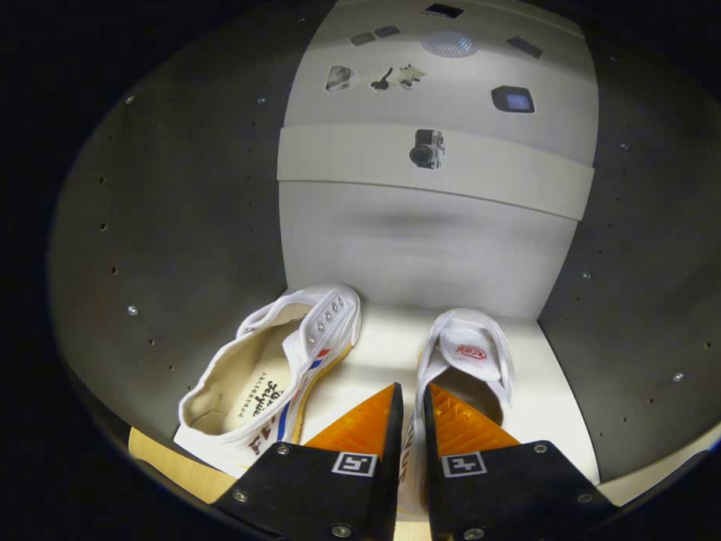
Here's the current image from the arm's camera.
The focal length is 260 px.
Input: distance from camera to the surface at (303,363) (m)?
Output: 0.147 m.
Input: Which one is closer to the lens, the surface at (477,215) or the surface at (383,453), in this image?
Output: The surface at (383,453).
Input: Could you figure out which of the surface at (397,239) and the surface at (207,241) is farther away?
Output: The surface at (397,239).
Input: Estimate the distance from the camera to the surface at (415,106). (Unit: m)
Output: 0.201 m.
